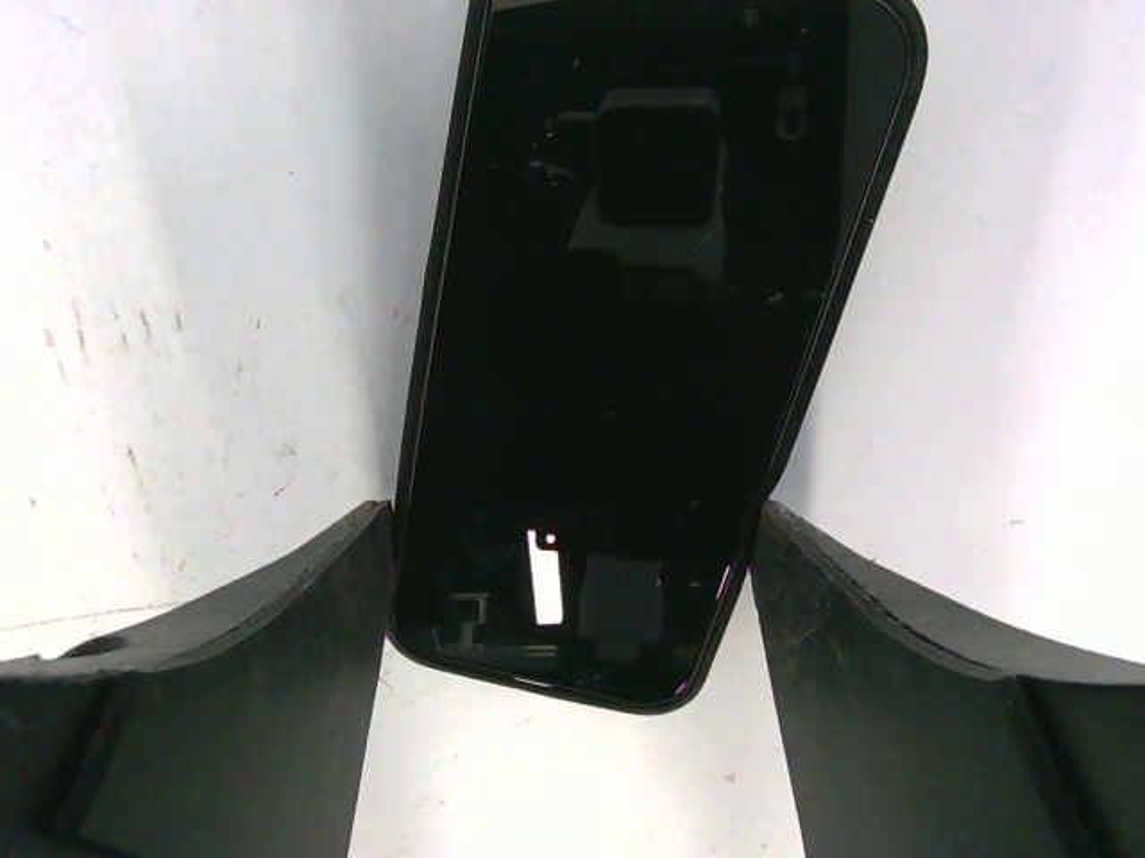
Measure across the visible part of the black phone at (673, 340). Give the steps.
True size ≈ 7.9 cm
Edge pixels: (424, 300), (820, 364)
Size in pixels = √((820 − 424)² + (364 − 300)²) = 401 px
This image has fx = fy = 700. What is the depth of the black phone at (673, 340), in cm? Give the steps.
Distance = focal length × true size ÷ size in pixels = 700 × 7.9 ÷ 401 = 13.8 cm
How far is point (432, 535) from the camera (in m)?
0.15
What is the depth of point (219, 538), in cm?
16.3
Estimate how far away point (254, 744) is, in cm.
8.2
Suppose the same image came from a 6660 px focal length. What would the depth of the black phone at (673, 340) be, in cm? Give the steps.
Distance = focal length × true size ÷ size in pixels = 6660 × 7.9 ÷ 401 = 131.2 cm
